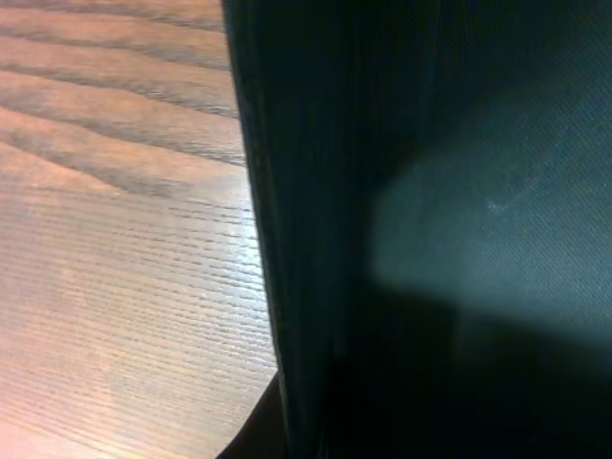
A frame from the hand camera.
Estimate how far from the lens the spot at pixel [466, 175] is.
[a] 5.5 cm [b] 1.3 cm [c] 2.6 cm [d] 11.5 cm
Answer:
d
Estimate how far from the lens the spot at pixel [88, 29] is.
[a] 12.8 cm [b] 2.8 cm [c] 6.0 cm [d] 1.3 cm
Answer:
a
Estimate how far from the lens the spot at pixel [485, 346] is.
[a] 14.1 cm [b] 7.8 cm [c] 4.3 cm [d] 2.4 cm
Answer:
a
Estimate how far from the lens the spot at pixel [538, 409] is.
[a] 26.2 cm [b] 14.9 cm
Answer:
b
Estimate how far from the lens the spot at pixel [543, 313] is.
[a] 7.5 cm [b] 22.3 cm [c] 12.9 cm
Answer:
c
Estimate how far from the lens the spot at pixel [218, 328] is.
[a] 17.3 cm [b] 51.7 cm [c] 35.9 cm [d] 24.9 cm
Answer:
a
